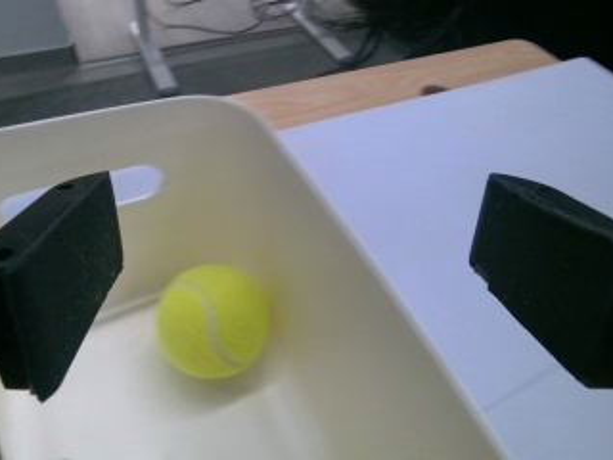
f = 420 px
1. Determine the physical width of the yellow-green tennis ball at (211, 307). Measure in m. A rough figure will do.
0.06 meters
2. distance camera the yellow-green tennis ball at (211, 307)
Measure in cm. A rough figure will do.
23 centimeters
